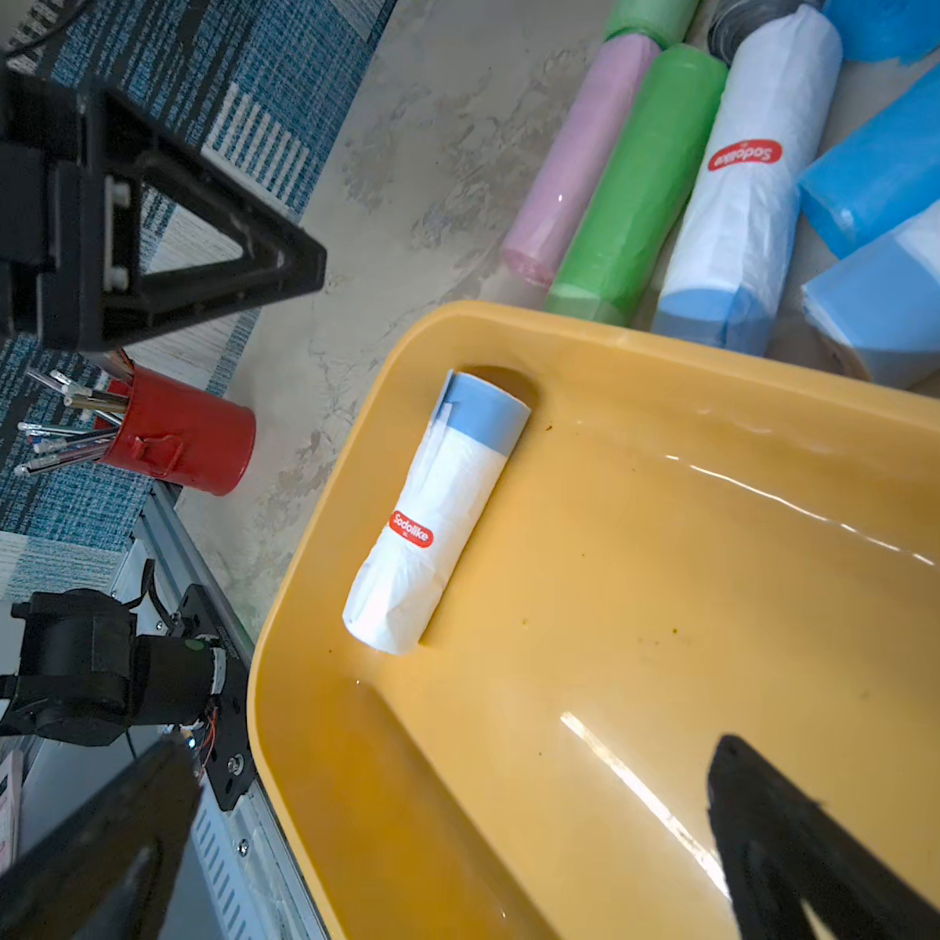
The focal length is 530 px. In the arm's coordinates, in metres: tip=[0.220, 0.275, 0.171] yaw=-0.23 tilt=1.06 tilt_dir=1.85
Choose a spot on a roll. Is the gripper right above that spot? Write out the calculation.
Roll: at (432, 512)
Going straight down, the gripper lands at: (716, 740)
Gap right in the picture ≈ -0.115 m
Gap up in the picture ≈ 0.100 m
Picture right, in the arm's axes = (cos(yaw), sin(yaw)) = (cos(-0.23), sin(-0.23)) = (0.974, -0.228)
Picture up, in the arm's axes = (-sin(yaw), cos(yaw)) = (0.228, 0.974)
Move = gap right · picture right + gap up · picture up = -0.115 · (0.974, -0.228) + 0.100 · (0.228, 0.974) = (-0.089, 0.124) m
Target = tip + move = (0.220, 0.275) + (-0.089, 0.124) = (0.131, 0.399) m
Length of the move = √((-0.089)² + 0.124²) = 0.153 m
Lined up (within 0.02 m)? 0.153 ≥ 0.02, so no
